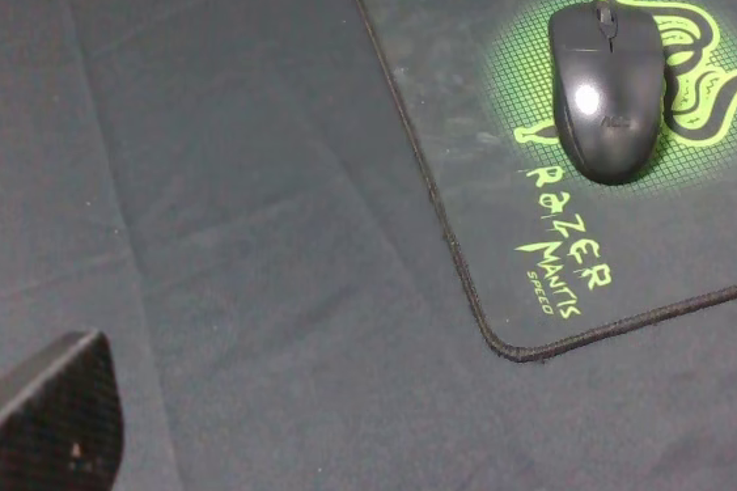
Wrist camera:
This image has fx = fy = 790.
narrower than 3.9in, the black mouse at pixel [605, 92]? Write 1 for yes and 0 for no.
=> 1
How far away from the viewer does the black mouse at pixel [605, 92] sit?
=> approximately 39cm
